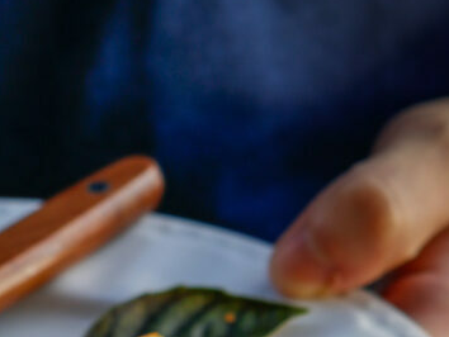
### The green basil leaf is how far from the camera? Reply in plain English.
The depth is 49.0 cm.

